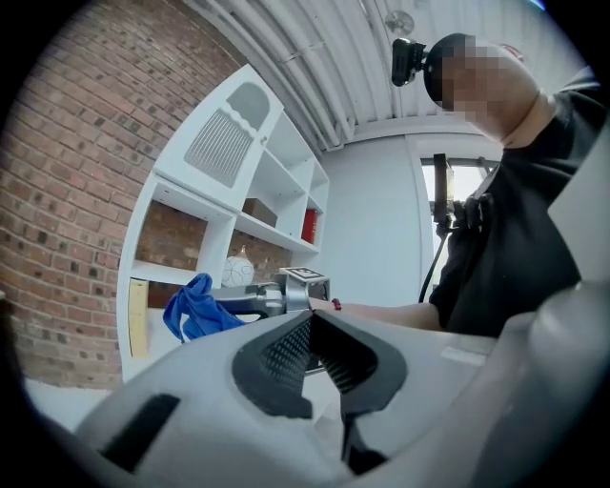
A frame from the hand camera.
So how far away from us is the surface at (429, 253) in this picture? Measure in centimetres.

96.3 centimetres

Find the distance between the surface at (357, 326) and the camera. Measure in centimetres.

7.9 centimetres

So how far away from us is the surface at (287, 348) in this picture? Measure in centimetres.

7.4 centimetres

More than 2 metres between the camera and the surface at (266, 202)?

no

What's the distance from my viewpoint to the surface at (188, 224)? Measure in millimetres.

565 millimetres

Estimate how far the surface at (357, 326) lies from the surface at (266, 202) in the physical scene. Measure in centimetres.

93.8 centimetres

